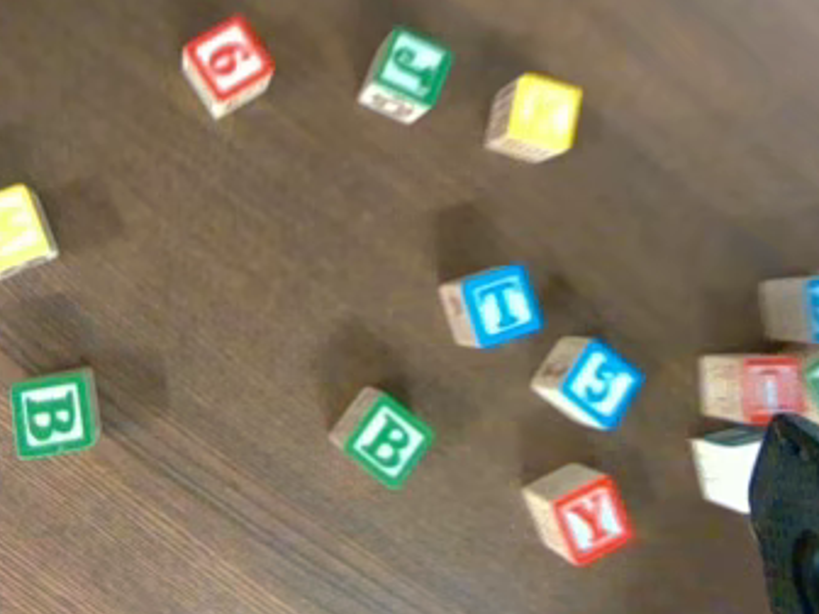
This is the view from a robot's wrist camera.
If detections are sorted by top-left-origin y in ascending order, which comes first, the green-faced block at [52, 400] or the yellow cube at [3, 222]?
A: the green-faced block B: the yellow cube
B
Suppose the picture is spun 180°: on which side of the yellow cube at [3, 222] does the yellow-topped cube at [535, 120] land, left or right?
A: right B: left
B
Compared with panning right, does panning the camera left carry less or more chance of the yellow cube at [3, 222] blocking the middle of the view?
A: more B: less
A
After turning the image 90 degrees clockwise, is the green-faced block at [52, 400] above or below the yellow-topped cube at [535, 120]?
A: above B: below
A
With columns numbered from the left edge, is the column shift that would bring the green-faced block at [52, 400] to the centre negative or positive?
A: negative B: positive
B
